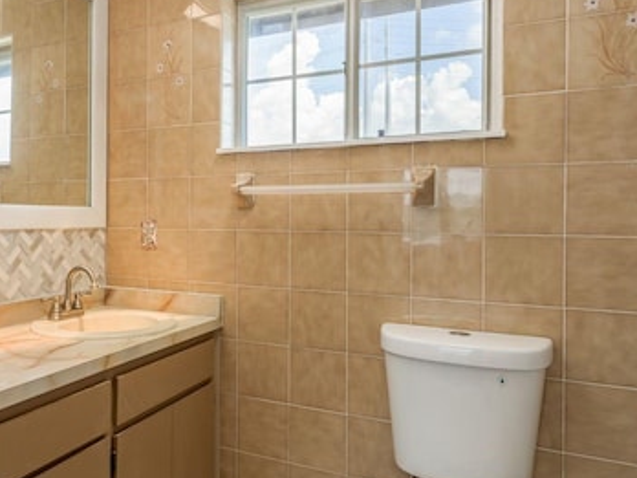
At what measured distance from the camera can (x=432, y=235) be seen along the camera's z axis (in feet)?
5.87

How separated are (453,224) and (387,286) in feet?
0.91

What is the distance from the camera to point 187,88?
6.62 ft

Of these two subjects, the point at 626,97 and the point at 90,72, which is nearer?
the point at 626,97

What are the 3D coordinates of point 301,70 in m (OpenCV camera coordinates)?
(-0.07, -0.62, 2.04)

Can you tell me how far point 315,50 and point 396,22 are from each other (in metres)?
0.29

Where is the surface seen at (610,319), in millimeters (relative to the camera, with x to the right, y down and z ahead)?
(767, 213, 1676)

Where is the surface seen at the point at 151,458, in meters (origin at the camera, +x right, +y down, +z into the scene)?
(-0.50, 0.66, 1.61)

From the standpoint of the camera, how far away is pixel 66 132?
1.95 m

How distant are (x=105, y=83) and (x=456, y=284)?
1.52 meters

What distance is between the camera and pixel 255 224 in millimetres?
1962

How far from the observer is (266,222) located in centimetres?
195

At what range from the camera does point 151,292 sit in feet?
6.77

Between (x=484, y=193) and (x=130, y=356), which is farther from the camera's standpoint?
(x=484, y=193)

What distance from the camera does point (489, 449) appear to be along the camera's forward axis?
159cm

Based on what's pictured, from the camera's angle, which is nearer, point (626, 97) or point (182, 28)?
point (626, 97)

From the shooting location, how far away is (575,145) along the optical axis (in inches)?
65.7

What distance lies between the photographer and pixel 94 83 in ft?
6.77

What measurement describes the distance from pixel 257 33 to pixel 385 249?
97 cm

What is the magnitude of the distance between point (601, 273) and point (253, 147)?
1.10 metres

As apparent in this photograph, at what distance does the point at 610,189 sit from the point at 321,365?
0.98 m
